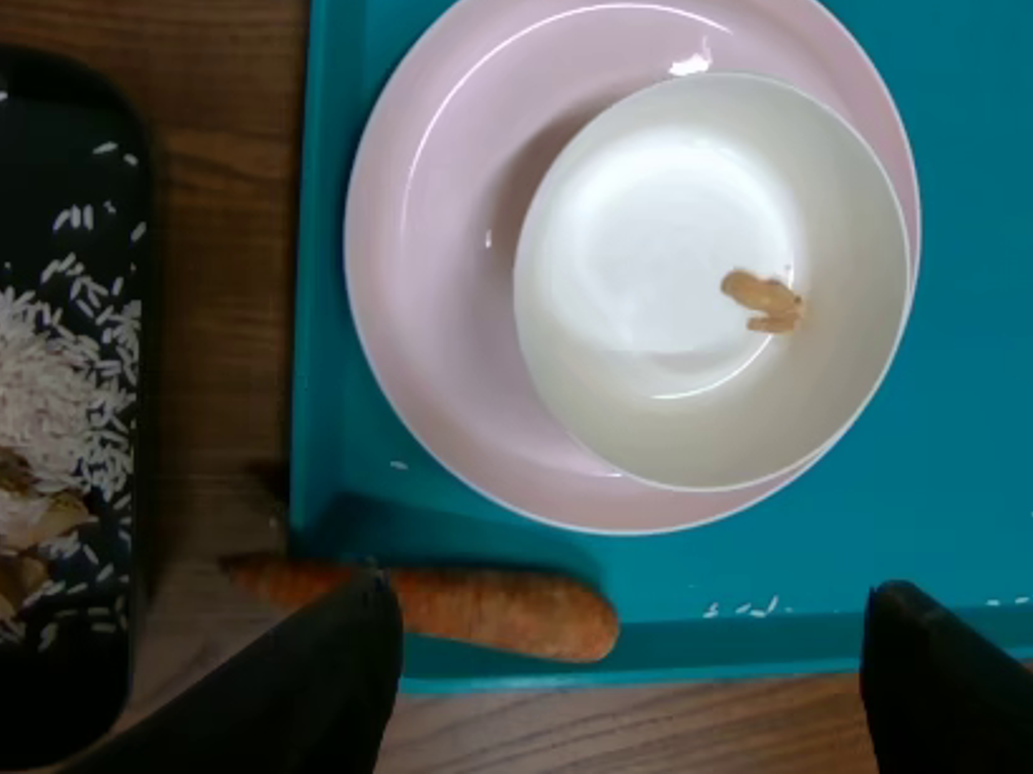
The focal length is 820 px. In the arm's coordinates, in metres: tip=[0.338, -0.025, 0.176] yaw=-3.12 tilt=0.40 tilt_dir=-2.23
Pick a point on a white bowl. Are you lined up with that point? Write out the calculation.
White bowl: at (719, 180)
Spot straight below the gripper: (491, 351)
Error right in the picture ≈ 0.075 m
Error up in the picture ≈ 0.054 m
Picture right, in the arm's axes = (cos(yaw), sin(yaw)) = (cos(-3.12), sin(-3.12)) = (-1.000, -0.022)
Picture up, in the arm's axes = (-sin(yaw), cos(yaw)) = (0.022, -1.000)
Move = error right × picture right + error up × picture up = 0.075 × (-1.000, -0.022) + 0.054 × (0.022, -1.000) = (-0.074, -0.056) m
Target = tip + move = (0.338, -0.025) + (-0.074, -0.056) = (0.264, -0.081) m
Distance to move = √((-0.074)² + (-0.056)²) = 0.093 m
Lined up (within 0.02 m)? 0.093 ≥ 0.02, so no
